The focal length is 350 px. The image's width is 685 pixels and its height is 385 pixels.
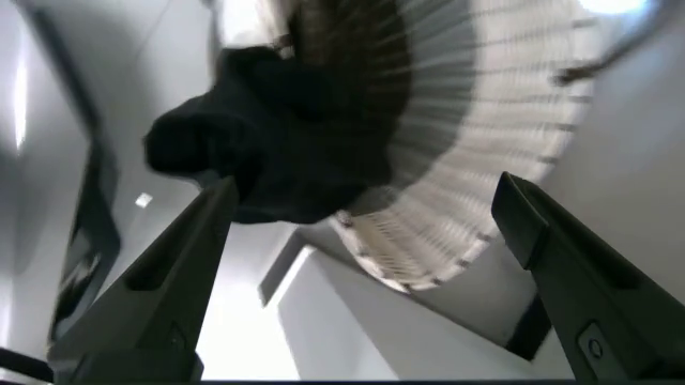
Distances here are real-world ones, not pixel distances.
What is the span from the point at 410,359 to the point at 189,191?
1.599ft

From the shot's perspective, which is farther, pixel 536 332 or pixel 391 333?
pixel 536 332

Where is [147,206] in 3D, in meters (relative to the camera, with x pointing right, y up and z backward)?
(-0.356, -0.028, -0.639)

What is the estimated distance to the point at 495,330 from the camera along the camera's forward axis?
101.0 centimetres

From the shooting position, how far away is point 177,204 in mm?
655

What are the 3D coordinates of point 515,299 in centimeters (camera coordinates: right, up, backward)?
(51.6, -31.7, -100.7)

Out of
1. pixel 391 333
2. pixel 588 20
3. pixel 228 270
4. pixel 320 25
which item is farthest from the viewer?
pixel 228 270

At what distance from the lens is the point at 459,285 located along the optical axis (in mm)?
927

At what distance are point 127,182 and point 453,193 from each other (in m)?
0.557

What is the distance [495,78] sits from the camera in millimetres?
421

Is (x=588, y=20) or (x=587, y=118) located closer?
(x=588, y=20)

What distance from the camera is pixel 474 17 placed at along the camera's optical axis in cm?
42.7

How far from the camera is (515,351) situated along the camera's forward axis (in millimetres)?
993

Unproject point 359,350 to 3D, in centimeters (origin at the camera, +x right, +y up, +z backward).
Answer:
(2.4, -19.2, -41.8)

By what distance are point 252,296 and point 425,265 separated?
49.5 cm

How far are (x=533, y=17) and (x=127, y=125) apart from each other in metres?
0.625

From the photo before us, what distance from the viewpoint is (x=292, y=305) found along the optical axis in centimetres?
59.9

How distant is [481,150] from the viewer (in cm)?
41.2

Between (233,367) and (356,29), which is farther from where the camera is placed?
(233,367)

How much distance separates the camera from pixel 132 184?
0.623 metres

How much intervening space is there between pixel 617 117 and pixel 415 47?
660mm

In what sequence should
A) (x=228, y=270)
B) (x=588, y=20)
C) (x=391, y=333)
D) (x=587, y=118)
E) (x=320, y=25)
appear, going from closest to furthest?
1. (x=588, y=20)
2. (x=391, y=333)
3. (x=320, y=25)
4. (x=228, y=270)
5. (x=587, y=118)

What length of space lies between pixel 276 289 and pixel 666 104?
37.87 inches
